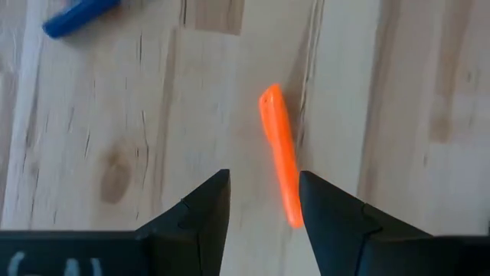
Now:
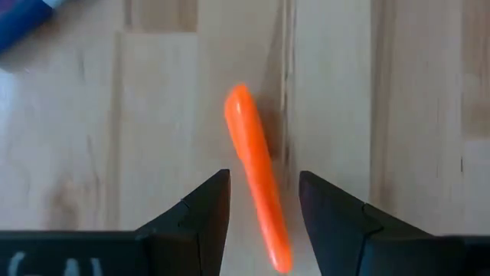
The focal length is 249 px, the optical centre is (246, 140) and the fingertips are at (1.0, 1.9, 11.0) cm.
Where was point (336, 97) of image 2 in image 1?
[342, 100]
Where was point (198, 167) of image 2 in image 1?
[233, 148]
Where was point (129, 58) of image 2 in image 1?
[182, 50]
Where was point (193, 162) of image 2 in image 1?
[229, 143]
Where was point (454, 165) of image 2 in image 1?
[420, 160]
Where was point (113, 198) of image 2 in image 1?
[160, 164]
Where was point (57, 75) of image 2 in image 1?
[119, 57]
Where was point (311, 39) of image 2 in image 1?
[329, 52]
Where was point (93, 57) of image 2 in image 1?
[150, 45]
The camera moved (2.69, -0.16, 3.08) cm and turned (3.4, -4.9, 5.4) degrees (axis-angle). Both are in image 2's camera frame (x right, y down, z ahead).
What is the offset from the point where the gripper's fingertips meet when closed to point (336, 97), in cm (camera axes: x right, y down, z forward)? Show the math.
In image 1: (342, 100)
Lens distortion: small
Corrected for the turn = (342, 100) rotated by (-3.4, 4.9, -5.4) degrees = (363, 104)
Disparity in x = 363 − 336 = 27 px
Pixels from centre = 363 − 246 = 117 px
Depth = (focal length × move right − pixels from centre × move ahead) ÷ disparity = (249 × 2.69 − 117 × 3.08) ÷ 27 = (669.81 − 360.36) ÷ 27 = 309.45 ÷ 27 = 11.5 cm
Right of the camera = (x − centre x) × depth ÷ focal length = (336 − 246) × 11.5 ÷ 249 = 4.2 cm
Down from the camera = (y − centre y) × depth ÷ focal length = (97 − 140) × 11.5 ÷ 249 = -2.0 cm
Offset = (right, down, depth) − fingertips = (4.2, -2.0, 11.5) − (1.0, 1.9, 11.0) = (3.2, -3.9, 0.5) cm
Would the fingertips close on that exact spot? no
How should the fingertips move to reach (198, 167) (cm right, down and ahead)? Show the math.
In image 1: (233, 148)
Lens distortion: small
Corrected for the turn = (233, 148) rotated by (-3.4, 4.9, -5.4) degrees = (256, 163)
Disparity in x = 256 − 198 = 58 px
Pixels from centre = 256 − 246 = 10 px
Depth = (focal length × move right − pixels from centre × move ahead) ÷ disparity = (249 × 2.69 − 10 × 3.08) ÷ 58 = (669.81 − 30.8) ÷ 58 = 639.01 ÷ 58 = 11.0 cm
Right of the camera = (x − centre x) × depth ÷ focal length = (198 − 246) × 11.0 ÷ 249 = -2.1 cm
Down from the camera = (y − centre y) × depth ÷ focal length = (167 − 140) × 11.0 ÷ 249 = 1.2 cm
Offset = (right, down, depth) − fingertips = (-2.1, 1.2, 11.0) − (1.0, 1.9, 11.0) = (-3.1, -0.7, 0.0) cm
Would the fingertips close on that exact spot? maybe
